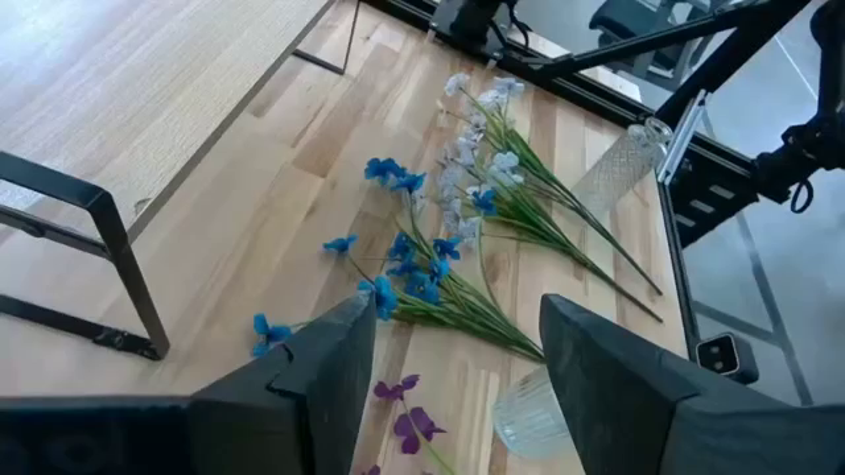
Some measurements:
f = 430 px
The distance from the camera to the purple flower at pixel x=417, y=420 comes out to 12.6 inches.
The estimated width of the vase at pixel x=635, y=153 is 2.0 inches.
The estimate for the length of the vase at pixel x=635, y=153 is 5.1 inches.
